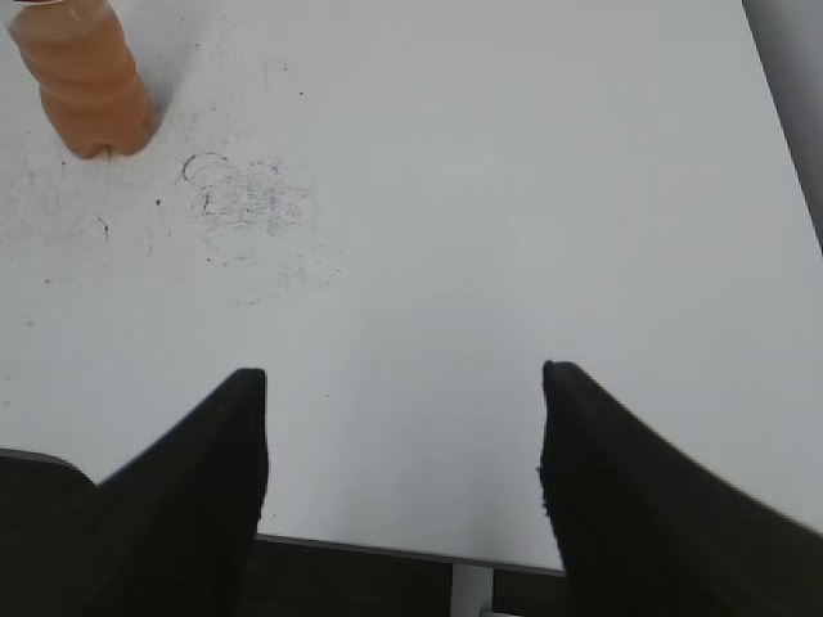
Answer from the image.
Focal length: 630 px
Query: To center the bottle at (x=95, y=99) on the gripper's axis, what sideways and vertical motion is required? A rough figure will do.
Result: 18 cm to the left, 2 cm up
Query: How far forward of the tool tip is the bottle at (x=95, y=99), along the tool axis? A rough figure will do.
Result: Approximately 29 cm
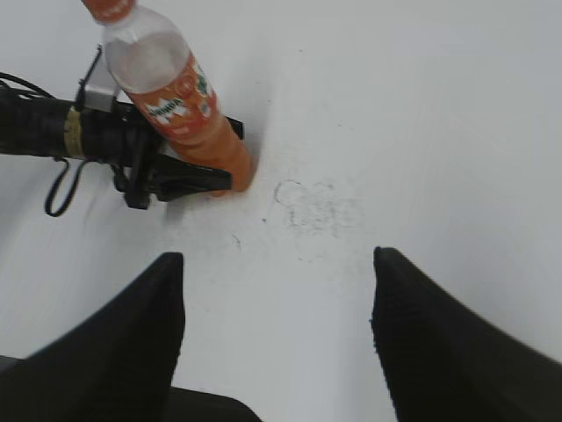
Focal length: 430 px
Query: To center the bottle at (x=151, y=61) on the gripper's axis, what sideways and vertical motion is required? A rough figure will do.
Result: 8 cm to the left, 3 cm up
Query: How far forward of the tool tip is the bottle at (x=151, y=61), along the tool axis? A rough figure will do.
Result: Approximately 21 cm
